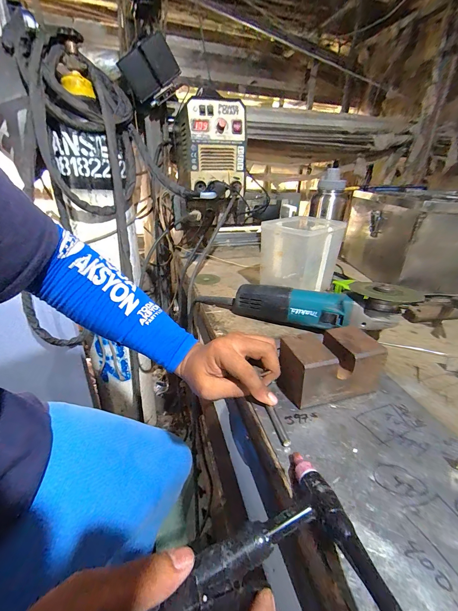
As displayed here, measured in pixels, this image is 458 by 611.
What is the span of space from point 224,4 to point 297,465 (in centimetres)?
200.9

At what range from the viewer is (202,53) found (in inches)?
67.60

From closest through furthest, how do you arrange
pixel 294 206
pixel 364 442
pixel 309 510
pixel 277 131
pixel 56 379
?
1. pixel 309 510
2. pixel 364 442
3. pixel 294 206
4. pixel 56 379
5. pixel 277 131

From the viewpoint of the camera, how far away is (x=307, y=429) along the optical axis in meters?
0.288

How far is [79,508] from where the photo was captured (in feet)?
1.108

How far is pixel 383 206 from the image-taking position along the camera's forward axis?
0.656 metres

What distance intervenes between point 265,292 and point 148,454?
362mm

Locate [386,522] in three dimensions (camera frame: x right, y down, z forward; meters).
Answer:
(0.124, 0.172, 0.211)

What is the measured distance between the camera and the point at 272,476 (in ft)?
0.876

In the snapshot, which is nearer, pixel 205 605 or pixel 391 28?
pixel 205 605

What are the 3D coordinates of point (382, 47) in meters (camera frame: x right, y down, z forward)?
(0.878, -1.475, 1.528)

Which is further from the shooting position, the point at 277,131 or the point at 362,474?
the point at 277,131

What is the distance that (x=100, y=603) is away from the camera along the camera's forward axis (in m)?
0.142

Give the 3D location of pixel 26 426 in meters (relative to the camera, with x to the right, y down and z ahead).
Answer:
(-0.276, 0.164, 0.364)

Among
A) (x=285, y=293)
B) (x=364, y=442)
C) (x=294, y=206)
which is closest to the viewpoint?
(x=364, y=442)

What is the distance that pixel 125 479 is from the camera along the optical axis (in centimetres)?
41.6

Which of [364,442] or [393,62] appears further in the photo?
[393,62]

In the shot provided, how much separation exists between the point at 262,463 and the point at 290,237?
461 millimetres

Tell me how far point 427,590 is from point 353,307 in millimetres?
309

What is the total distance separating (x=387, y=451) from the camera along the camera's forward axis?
266 millimetres

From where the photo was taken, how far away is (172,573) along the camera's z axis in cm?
16.7

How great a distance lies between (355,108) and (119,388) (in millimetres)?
2385

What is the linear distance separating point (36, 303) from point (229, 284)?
0.578m
